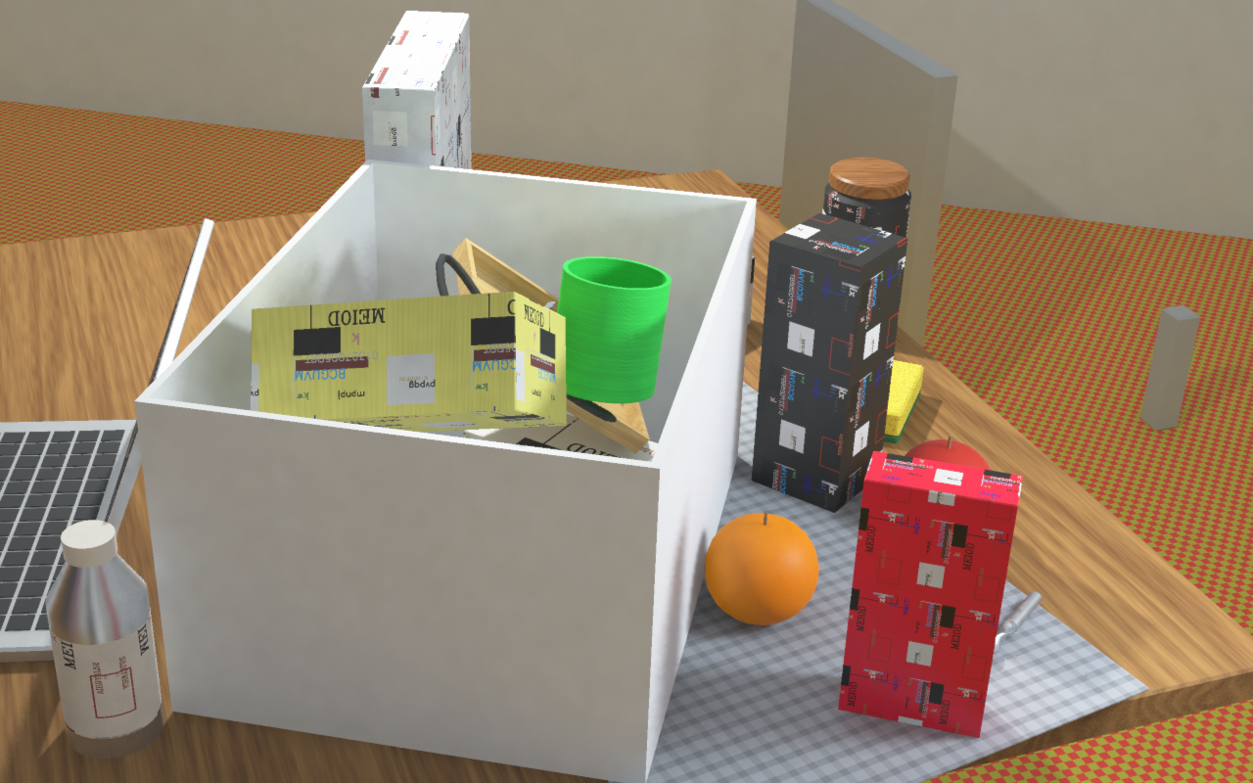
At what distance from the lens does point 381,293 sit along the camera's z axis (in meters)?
1.340

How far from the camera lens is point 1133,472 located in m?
2.921

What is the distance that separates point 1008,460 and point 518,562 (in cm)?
55.5

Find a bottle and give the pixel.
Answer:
(103, 646)

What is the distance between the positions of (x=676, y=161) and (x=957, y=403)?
2.718m

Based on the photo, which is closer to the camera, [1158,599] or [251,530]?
[251,530]

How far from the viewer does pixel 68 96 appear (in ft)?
14.406

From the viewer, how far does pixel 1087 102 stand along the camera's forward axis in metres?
3.810

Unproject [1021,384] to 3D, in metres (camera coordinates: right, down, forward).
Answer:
(0.748, -0.014, 3.198)

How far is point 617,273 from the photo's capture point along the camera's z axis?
112.2 cm

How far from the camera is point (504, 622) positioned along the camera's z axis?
0.969 meters

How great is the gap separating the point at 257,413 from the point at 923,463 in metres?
0.391

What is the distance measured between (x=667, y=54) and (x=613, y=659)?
3160 mm

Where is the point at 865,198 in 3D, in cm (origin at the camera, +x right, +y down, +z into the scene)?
(20.9, -16.9, 147.7)

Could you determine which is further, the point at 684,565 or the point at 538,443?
the point at 538,443

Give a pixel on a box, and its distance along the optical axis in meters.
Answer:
(413,362), 0.984 meters

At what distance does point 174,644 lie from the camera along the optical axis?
1026mm

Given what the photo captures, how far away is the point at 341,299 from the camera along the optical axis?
1.255 meters

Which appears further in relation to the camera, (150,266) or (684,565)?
(150,266)
